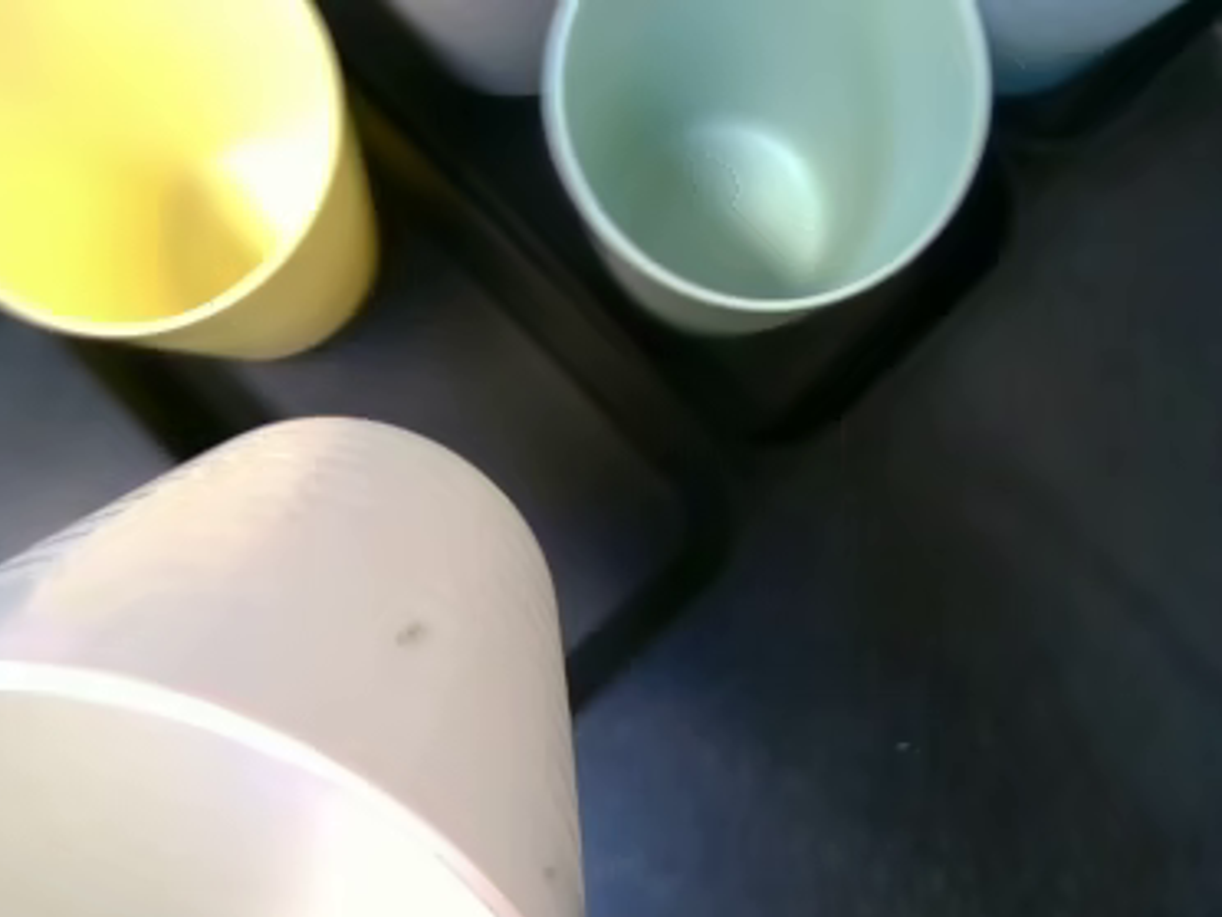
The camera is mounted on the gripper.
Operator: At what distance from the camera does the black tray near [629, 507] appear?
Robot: approx. 274 millimeters
